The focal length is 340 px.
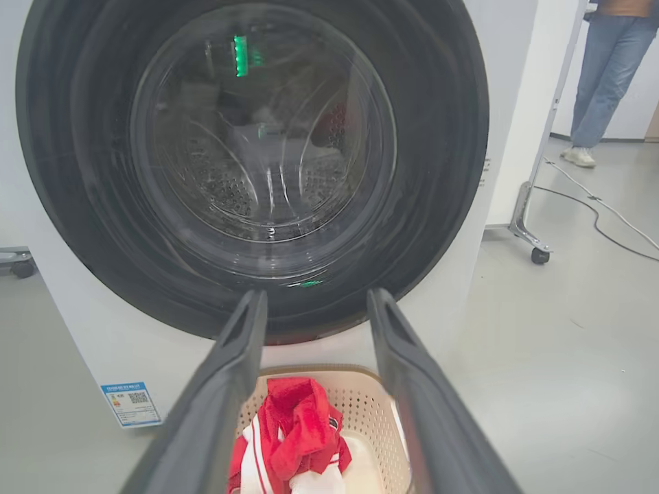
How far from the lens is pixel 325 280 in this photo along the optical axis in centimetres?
40.0

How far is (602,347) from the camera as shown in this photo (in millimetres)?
730

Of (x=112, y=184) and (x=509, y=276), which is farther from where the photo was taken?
(x=509, y=276)

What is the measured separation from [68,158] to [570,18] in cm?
109.4

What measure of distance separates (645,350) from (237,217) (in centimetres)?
89.2

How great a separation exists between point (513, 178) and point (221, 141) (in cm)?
96.5

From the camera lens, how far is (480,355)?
698mm

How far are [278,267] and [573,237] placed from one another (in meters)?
1.17

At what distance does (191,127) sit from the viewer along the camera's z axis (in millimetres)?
343

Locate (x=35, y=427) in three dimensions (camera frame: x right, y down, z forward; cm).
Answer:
(-49.1, 30.3, 51.6)

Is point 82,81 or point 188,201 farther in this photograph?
point 188,201

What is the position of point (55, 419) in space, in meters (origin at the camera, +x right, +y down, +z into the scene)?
(-0.465, 0.295, 0.531)

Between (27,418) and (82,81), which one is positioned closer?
(82,81)

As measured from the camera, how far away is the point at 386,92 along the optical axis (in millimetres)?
329

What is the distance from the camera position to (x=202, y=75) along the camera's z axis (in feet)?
1.02

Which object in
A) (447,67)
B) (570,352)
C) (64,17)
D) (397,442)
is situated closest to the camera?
(64,17)

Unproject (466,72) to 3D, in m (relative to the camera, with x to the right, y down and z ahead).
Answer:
(0.120, -0.153, 0.291)

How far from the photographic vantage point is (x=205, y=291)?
37.8 cm

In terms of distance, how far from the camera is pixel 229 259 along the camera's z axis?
405mm

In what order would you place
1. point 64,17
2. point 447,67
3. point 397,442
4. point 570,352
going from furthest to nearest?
1. point 570,352
2. point 397,442
3. point 447,67
4. point 64,17

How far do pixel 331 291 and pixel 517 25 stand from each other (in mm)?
332

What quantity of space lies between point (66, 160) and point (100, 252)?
0.319 feet

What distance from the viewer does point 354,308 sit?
0.41m
